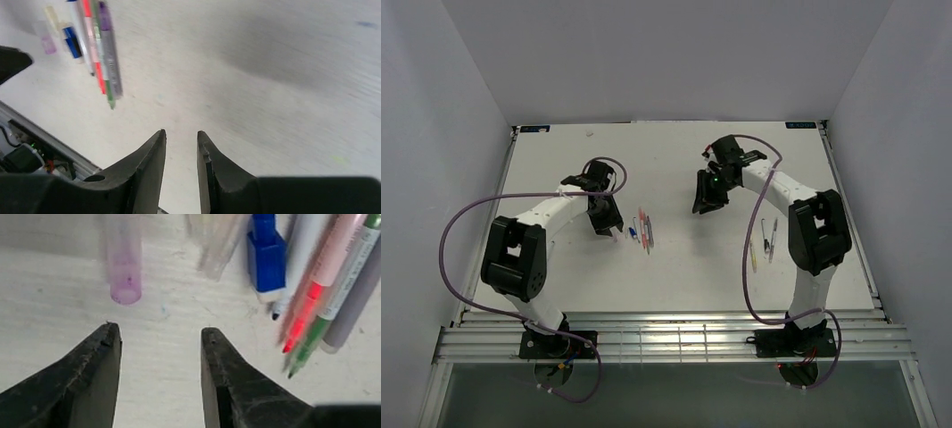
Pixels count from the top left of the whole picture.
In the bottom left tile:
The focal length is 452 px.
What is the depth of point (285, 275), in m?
0.180
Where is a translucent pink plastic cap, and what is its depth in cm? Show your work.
Pixel: (122, 251)
Opposite edges: (107, 254), (141, 253)
Span in the image = sqrt((141 - 107)^2 + (254 - 253)^2) = 34 px
True span: about 1.3 cm
Distance from the camera = focal length * true span / span in the image = 452 * 1.3 / 34 = 17.3 cm
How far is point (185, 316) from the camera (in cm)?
20.0
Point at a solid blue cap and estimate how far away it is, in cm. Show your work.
Pixel: (266, 251)
Opposite edges: (248, 254), (285, 254)
Span in the image = 285 - 248 = 37 px
True span: about 1.4 cm
Distance from the camera = focal length * true span / span in the image = 452 * 1.4 / 37 = 17.1 cm
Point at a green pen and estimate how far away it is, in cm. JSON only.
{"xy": [372, 226], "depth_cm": 17.8}
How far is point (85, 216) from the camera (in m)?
0.160
